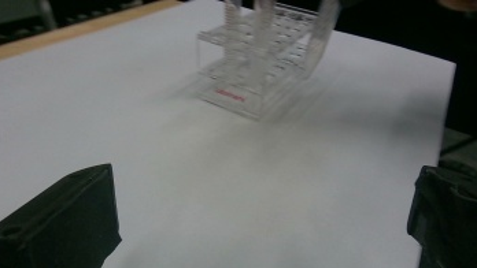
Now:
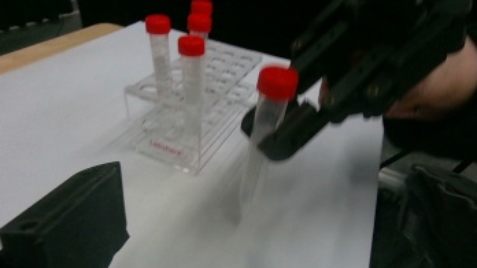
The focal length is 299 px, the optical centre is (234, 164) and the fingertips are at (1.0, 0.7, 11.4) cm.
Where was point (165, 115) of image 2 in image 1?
[233, 61]
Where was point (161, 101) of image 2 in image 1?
[229, 49]
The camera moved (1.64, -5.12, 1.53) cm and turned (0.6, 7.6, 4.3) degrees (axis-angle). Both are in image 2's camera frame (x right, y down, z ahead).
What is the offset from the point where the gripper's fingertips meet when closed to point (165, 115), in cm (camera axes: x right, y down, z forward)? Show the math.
Match in image 1: (233, 61)
Lens distortion: small
Without the rotation = (233, 61) rotated by (-0.6, -7.6, -4.3) degrees = (185, 65)
Parallax in y = 65 - 115 = -50 px
Pixels from centre = 65 - 164 = -99 px
Depth = (focal length * move down - pixels from centre * move ahead) / parallax = (299 * (-5.12) - (-99) * 1.53) / (-50) = (-1530.88 - (-151.47)) / (-50) = -1379.41 / (-50) = 27.6 cm
Right of the camera = (x - centre x) * depth / focal length = (165 - 234) * 27.6 / 299 = -6.4 cm
Down from the camera = (y - centre y) * depth / focal length = (115 - 164) * 27.6 / 299 = -4.5 cm
From the fingertips = (right, down, depth) - fingertips = (-6.4, -4.5, 27.6) - (1.0, 0.7, 11.4) = (-7.4, -5.2, 16.2) cm
Between the fingers? no
